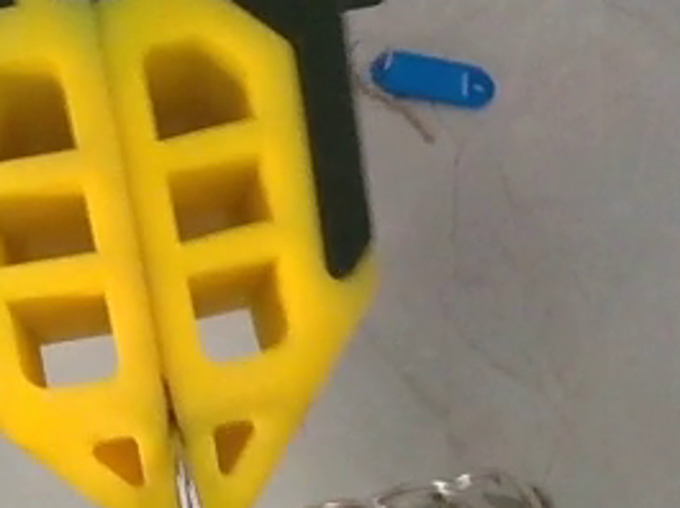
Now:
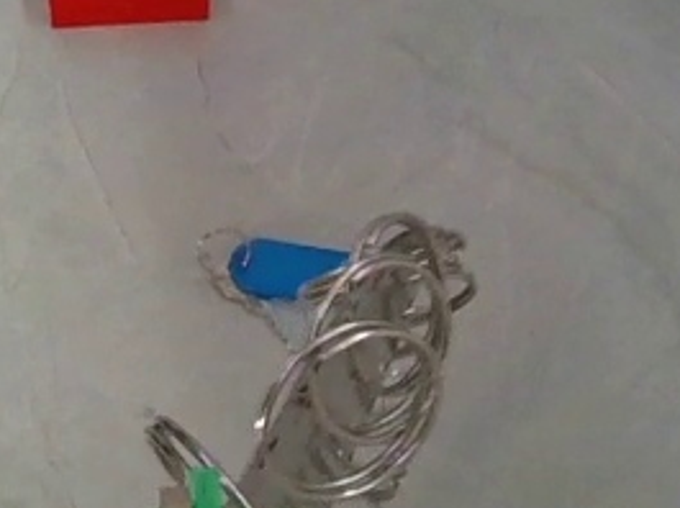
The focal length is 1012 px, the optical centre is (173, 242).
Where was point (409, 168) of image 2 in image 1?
[515, 4]
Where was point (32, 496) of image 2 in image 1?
hidden
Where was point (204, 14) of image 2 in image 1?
out of view
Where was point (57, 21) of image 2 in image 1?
out of view
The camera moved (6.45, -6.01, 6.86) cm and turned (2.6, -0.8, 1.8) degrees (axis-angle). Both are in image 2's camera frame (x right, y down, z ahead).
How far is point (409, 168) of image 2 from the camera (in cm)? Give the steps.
Same point in image 1: (515, 4)
Lens distortion: small
Without the rotation = (515, 4) rotated by (-2.6, 0.8, -1.8) degrees = (520, 40)
Parallax in y = 40 - 168 = -128 px
Pixels from centre = 40 - 242 = -202 px
Depth = (focal length * move down - pixels from centre * move ahead) / parallax = (1012 * (-6.01) - (-202) * 6.86) / (-128) = (-6082.12 - (-1385.72)) / (-128) = -4696.4 / (-128) = 36.7 cm
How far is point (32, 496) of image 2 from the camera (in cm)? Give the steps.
Same point in image 1: hidden, so can't triangulate
Estimated depth ≈ 28.9 cm
